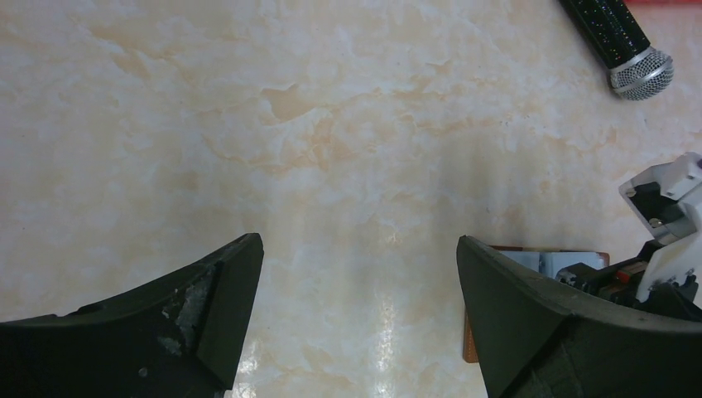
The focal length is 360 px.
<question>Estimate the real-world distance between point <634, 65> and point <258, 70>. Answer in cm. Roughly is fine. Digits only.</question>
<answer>37</answer>
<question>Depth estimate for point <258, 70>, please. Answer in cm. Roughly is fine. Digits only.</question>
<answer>28</answer>
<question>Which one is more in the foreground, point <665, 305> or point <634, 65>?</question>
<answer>point <665, 305></answer>
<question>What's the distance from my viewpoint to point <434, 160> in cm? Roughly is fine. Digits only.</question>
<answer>32</answer>
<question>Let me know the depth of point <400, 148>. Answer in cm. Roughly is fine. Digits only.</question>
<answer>31</answer>
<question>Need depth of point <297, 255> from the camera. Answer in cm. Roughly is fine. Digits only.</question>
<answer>28</answer>
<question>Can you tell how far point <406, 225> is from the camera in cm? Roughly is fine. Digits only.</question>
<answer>31</answer>
